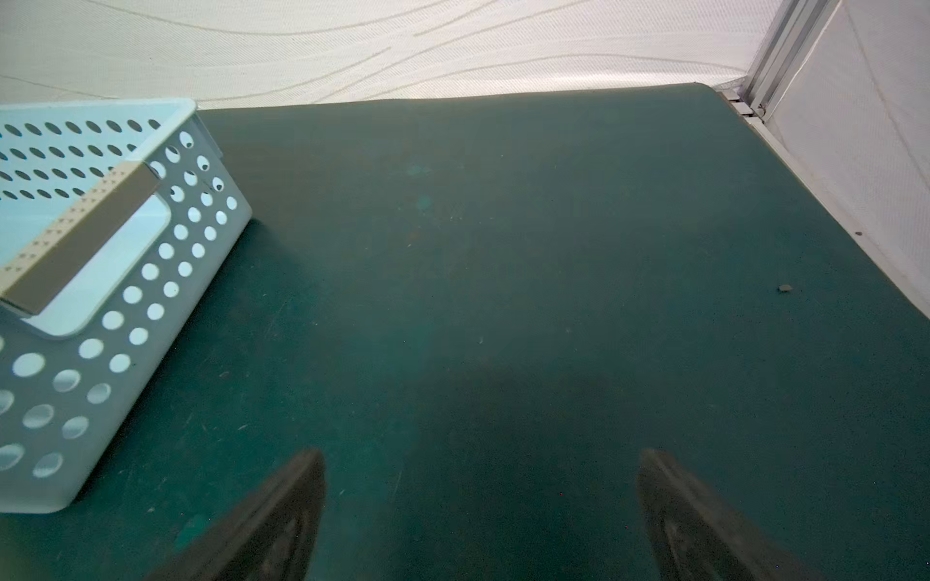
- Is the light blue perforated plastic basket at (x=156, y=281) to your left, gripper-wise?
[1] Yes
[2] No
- [1]
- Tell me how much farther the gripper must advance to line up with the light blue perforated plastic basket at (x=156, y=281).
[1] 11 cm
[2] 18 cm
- [1]
